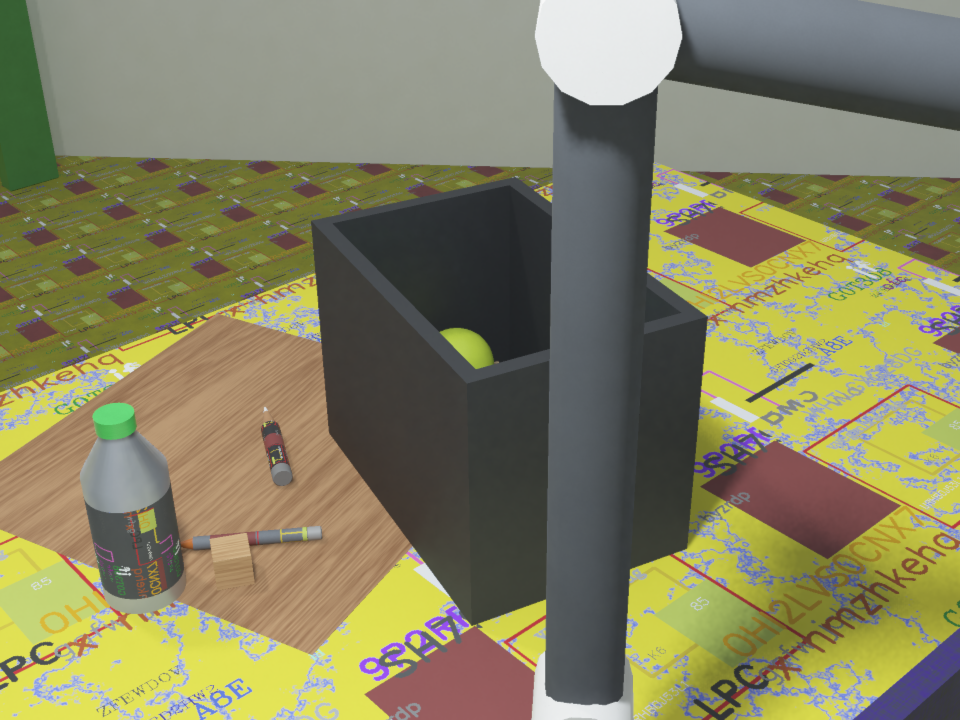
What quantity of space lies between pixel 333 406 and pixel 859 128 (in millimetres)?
3111

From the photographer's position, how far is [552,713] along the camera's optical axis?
74.4 cm

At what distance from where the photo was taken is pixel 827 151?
398.7 cm

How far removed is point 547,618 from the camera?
2.396 ft

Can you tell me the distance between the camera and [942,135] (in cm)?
392.8

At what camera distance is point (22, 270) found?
3.525m

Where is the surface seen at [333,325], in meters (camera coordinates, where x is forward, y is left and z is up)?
(1.140, 0.128, 0.030)

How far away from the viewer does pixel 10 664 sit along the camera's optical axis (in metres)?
0.977

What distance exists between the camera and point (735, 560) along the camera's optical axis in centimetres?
107.1

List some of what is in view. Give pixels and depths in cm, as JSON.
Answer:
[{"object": "bottle", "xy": [131, 515], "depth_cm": 97.6}]

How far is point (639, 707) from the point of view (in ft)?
3.062

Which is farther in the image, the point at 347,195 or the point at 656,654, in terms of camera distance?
the point at 347,195

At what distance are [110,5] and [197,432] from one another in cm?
306.6

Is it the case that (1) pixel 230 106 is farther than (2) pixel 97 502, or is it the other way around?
(1) pixel 230 106

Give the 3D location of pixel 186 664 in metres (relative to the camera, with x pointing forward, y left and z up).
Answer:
(0.975, 0.219, -0.227)

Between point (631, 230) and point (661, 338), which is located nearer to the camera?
point (631, 230)

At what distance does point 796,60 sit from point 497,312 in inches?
28.26

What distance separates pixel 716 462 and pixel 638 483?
19.3 cm
